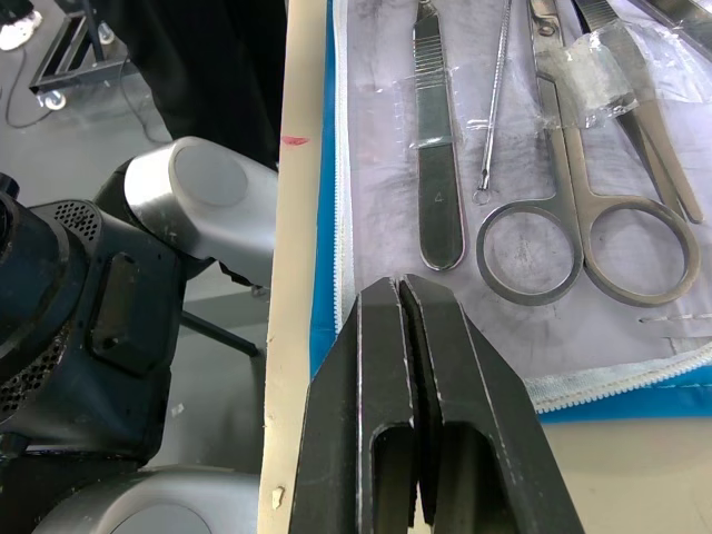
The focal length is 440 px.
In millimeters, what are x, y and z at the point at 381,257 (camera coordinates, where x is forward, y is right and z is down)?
(107, 6, -1)

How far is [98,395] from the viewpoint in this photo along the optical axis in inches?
8.28

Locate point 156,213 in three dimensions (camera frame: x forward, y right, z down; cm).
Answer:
(28.8, -13.2, -3.3)

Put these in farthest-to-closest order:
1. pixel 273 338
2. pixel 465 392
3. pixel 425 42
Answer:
pixel 425 42
pixel 273 338
pixel 465 392

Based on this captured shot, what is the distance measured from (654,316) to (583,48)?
0.081 meters

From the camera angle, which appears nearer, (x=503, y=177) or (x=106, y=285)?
(x=503, y=177)

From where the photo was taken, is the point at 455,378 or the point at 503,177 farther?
the point at 503,177

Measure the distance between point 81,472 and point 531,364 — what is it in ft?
0.792

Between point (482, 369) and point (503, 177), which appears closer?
point (482, 369)

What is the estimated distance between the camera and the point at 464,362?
6.5 cm

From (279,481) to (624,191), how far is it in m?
0.104

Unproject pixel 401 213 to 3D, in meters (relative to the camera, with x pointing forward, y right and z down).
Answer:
(0.112, 0.012, -0.013)

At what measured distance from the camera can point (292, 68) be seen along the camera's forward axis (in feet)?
0.507

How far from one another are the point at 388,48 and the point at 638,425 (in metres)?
0.128

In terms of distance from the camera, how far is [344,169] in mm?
117

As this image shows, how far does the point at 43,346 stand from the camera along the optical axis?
0.198 meters

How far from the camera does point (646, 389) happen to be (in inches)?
3.09

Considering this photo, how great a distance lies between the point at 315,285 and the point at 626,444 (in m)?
0.073

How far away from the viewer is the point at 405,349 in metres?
0.066

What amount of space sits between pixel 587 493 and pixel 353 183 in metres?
0.087

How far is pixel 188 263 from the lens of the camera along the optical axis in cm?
30.8

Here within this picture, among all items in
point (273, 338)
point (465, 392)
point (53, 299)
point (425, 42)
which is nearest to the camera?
point (465, 392)

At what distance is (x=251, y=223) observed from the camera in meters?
0.321
